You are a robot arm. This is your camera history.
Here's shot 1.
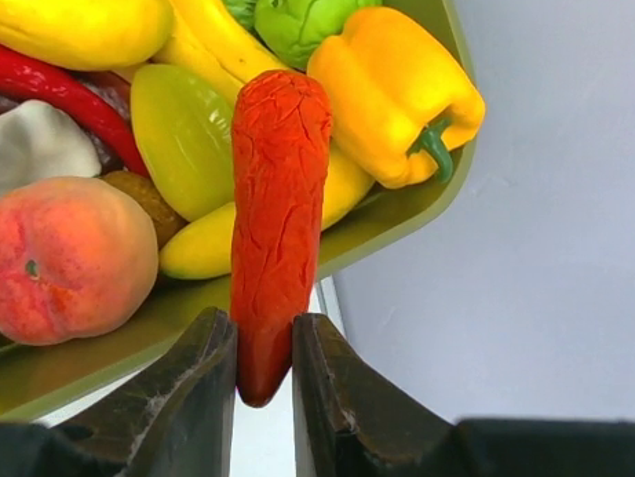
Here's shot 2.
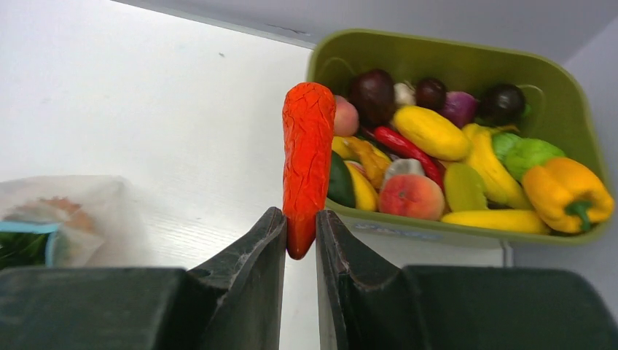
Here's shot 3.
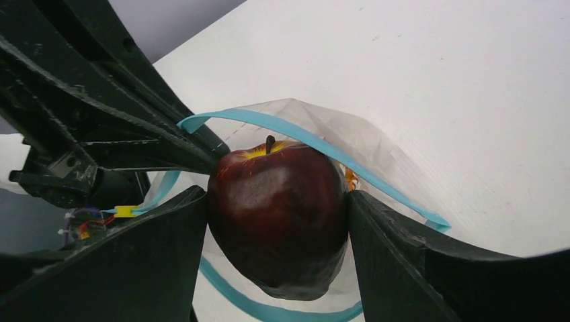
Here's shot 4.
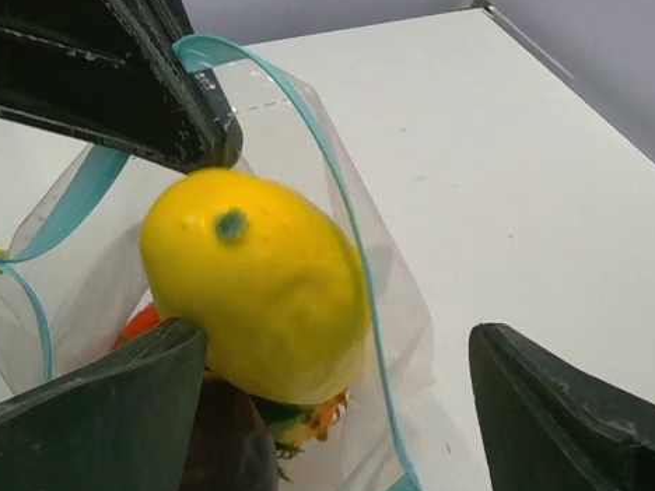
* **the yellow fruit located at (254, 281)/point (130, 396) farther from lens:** yellow fruit located at (254, 281)
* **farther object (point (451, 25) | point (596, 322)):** point (451, 25)
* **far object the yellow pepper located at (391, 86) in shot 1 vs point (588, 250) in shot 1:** point (588, 250) in shot 1
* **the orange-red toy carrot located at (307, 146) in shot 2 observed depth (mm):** 162
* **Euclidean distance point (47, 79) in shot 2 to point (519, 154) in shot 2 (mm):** 811
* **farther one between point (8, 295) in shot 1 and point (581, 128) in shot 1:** point (581, 128) in shot 1
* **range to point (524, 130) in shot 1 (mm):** 367
